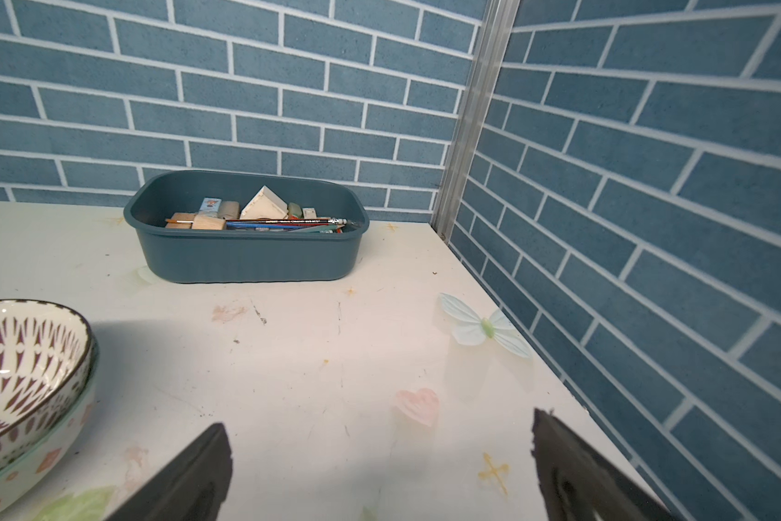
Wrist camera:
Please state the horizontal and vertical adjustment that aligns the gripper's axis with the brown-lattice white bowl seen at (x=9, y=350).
left by 23.0 cm, then down by 4.9 cm

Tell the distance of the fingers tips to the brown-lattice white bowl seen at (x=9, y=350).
approximately 24.9 cm

